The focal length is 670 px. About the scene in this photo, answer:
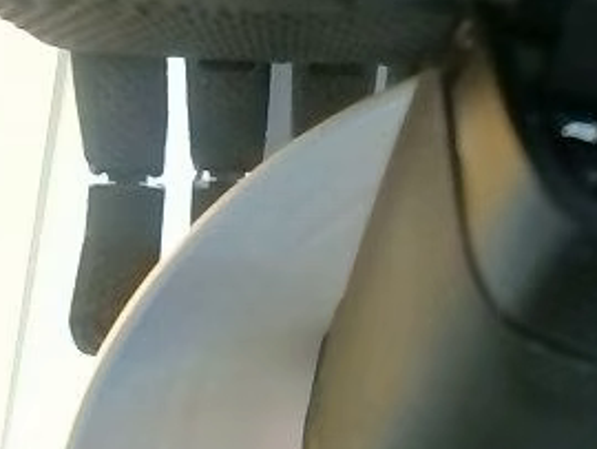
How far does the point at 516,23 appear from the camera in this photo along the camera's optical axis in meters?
0.06

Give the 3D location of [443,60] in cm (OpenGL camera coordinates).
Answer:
(1.5, 1.7, -7.1)

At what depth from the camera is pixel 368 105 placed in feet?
0.27

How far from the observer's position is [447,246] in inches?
2.50

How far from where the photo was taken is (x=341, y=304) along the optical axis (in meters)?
0.10

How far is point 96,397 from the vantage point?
92 millimetres

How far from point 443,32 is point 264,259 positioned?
0.04 m

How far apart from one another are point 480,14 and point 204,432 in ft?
0.25

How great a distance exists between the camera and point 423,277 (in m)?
0.07

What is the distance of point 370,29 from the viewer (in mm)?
71

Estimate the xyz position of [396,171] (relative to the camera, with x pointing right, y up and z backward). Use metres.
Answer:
(0.011, 0.006, -0.077)

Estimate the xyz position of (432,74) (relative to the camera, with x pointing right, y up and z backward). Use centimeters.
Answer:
(1.4, 1.6, -7.2)

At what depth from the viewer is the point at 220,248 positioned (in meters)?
0.09

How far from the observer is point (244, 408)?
10.9 cm

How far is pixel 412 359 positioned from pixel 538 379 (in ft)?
0.04

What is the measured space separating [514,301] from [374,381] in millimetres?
26
